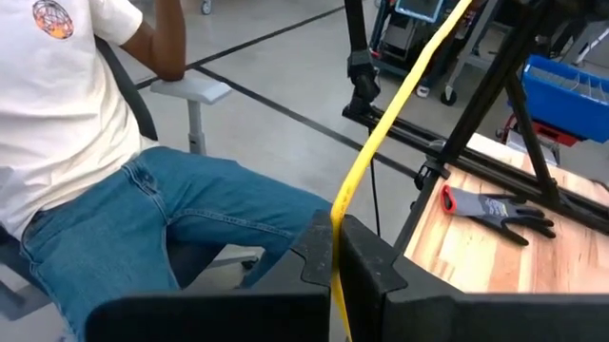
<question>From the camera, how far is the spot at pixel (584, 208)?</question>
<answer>654 millimeters from the camera.</answer>
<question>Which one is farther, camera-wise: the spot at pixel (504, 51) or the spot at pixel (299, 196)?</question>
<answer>the spot at pixel (299, 196)</answer>
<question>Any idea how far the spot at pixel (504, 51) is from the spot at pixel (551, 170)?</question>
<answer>~390 millimeters</answer>
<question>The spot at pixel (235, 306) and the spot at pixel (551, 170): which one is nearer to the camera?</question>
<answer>The spot at pixel (235, 306), by the look of it.</answer>
